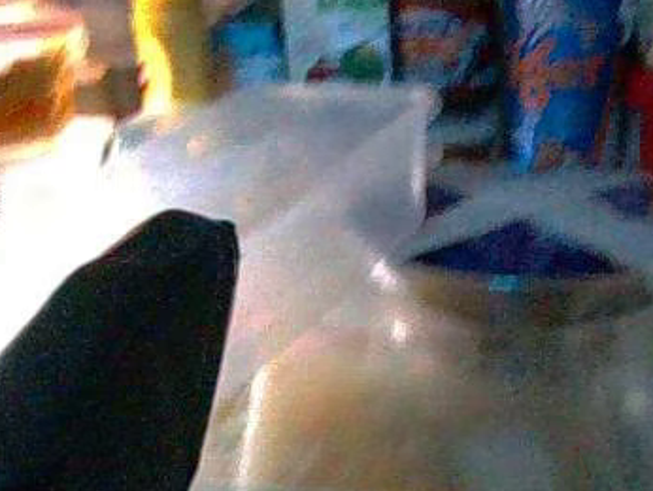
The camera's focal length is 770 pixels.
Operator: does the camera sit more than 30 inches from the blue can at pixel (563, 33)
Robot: no
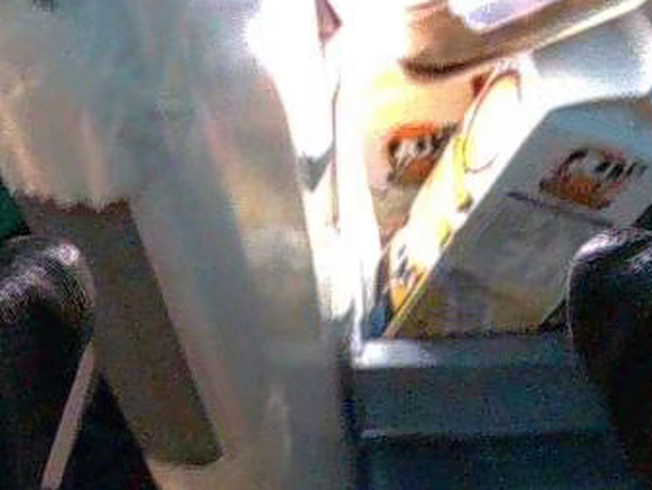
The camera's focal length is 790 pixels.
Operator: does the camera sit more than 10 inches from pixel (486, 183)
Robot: yes
